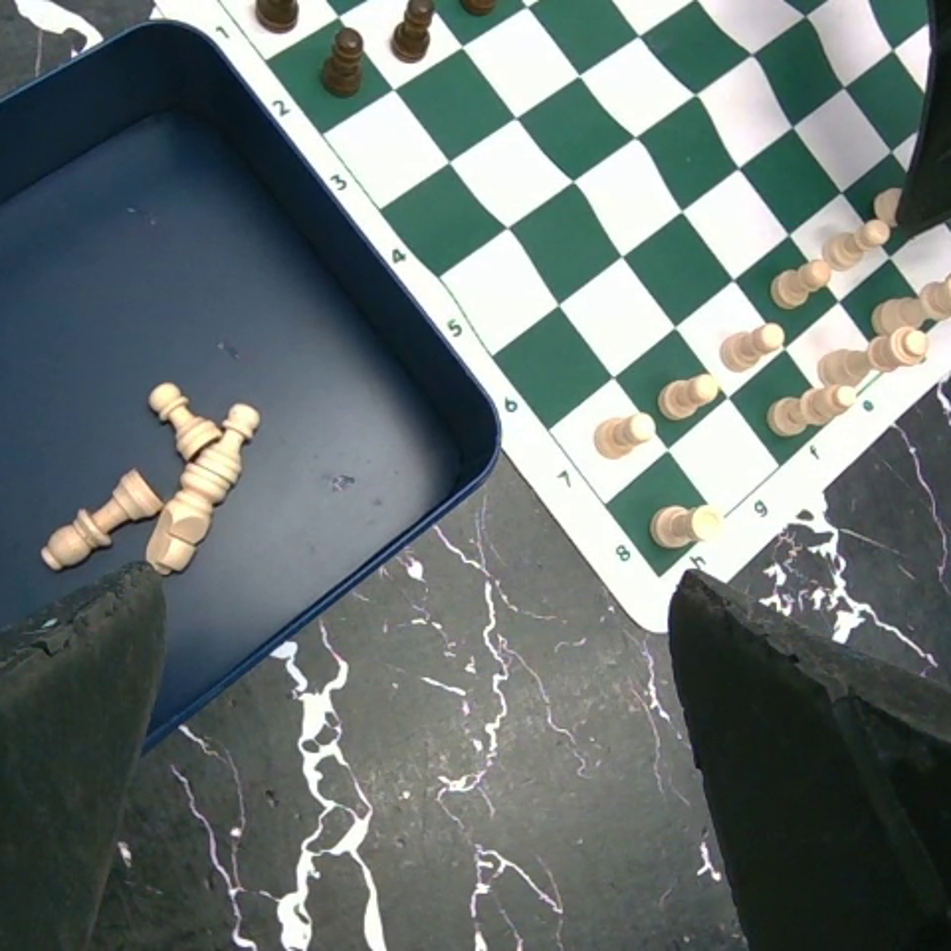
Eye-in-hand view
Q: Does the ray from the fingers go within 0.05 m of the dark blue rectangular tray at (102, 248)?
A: No.
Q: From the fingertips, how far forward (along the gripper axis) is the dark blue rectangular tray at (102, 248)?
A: 18.3 cm.
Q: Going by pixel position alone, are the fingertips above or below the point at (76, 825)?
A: Above.
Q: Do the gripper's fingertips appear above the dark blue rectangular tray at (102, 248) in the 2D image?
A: No.
